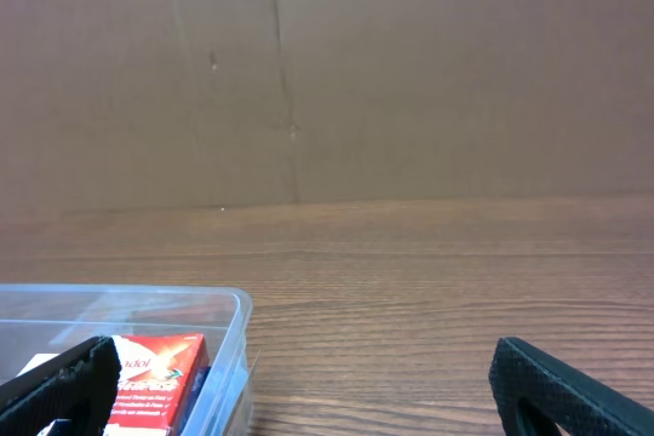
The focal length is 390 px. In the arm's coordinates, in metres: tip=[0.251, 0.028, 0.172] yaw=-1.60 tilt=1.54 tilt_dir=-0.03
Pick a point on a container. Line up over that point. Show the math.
Container: at (3, 322)
Where the gripper would land: below the image
Offset right in the image ≈ -0.261 m
Offset up in the image ≈ 0.183 m
Image right, in the arm's axes = (cos(yaw), sin(yaw)) = (cos(-1.60), sin(-1.60)) = (-0.029, -1.000)
Image up, in the arm's axes = (-sin(yaw), cos(yaw)) = (1.000, -0.029)
Move = offset right × image right + offset up × image up = -0.261 × (-0.029, -1.000) + 0.183 × (1.000, -0.029) = (0.191, 0.256) m
Goal = tip + move = (0.251, 0.028) + (0.191, 0.256) = (0.442, 0.284) m
Distance to move = √(0.191² + 0.256²) = 0.319 m
Already lined up (within 0.02 m)? 0.319 ≥ 0.02, so no
